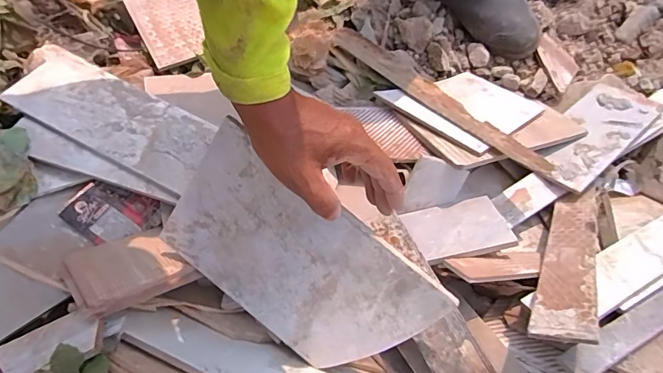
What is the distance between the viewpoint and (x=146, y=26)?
71.9 centimetres

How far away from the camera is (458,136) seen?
57.8 cm

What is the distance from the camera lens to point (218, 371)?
0.404 meters

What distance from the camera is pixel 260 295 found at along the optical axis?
456mm

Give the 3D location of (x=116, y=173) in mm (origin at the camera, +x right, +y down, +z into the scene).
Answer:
(-261, -16, 534)

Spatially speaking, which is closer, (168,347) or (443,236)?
(168,347)

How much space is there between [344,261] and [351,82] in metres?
0.383

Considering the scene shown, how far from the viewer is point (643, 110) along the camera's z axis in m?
0.646

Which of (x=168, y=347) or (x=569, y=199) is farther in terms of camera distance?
(x=569, y=199)

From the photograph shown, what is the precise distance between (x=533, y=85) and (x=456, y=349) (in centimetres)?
45.3

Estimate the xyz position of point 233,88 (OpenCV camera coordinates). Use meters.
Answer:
(-0.071, -0.071, 0.319)

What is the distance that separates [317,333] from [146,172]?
0.908 ft

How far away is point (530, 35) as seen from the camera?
68.4 centimetres

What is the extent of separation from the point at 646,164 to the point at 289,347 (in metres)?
0.591

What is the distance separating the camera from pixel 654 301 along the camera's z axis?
447 mm

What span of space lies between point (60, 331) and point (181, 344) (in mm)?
111

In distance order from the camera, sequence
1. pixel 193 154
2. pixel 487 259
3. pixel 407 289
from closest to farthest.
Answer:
pixel 407 289, pixel 487 259, pixel 193 154

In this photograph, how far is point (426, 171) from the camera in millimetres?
563

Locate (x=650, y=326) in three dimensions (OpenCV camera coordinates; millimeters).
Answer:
(310, 136, 429)

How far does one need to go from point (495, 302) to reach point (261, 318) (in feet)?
0.901

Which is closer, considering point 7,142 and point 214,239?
point 214,239

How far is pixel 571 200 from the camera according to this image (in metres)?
0.574

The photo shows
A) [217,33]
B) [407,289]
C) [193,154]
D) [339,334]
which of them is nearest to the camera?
[217,33]
